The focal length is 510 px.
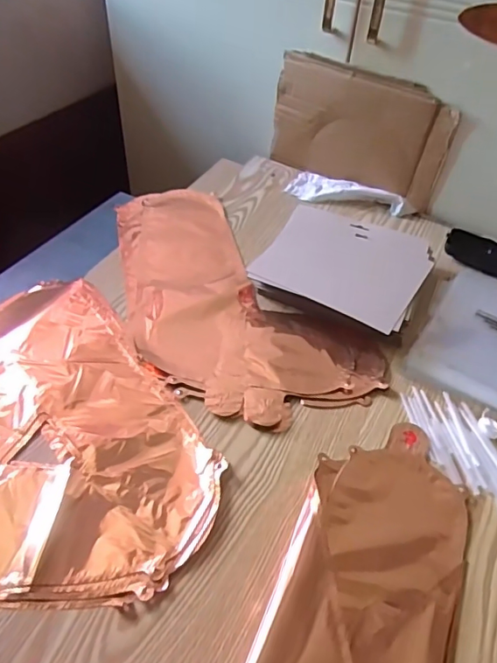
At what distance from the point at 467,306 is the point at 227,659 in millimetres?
500

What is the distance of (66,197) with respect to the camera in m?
1.12

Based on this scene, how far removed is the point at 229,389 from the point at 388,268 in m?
0.28

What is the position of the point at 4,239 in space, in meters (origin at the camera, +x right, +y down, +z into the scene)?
(-0.485, -0.184, 1.012)

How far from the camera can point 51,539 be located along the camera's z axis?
43.1 centimetres

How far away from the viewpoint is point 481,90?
685mm

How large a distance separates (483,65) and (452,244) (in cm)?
23.4

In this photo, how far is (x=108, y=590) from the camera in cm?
41.2

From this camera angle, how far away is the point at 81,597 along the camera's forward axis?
0.41m

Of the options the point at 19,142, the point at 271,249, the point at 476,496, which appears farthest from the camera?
the point at 19,142

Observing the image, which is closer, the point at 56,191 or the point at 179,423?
the point at 179,423

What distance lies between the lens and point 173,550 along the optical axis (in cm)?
43.0

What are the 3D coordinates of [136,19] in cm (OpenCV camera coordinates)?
(-21.1, -58.9, 96.1)

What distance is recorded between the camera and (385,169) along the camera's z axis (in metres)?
0.81

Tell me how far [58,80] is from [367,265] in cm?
83.5

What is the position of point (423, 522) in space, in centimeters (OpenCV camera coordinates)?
(16.1, 17.6, 46.8)

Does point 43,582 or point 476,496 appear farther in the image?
point 476,496

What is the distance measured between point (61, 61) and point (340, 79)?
25.69 inches

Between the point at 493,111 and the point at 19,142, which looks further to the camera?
the point at 19,142

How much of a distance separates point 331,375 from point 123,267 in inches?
12.55

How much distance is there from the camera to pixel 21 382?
1.763 ft

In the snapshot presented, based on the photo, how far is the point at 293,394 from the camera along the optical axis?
553 mm

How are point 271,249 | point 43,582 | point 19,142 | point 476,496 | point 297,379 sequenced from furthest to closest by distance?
1. point 19,142
2. point 271,249
3. point 297,379
4. point 476,496
5. point 43,582
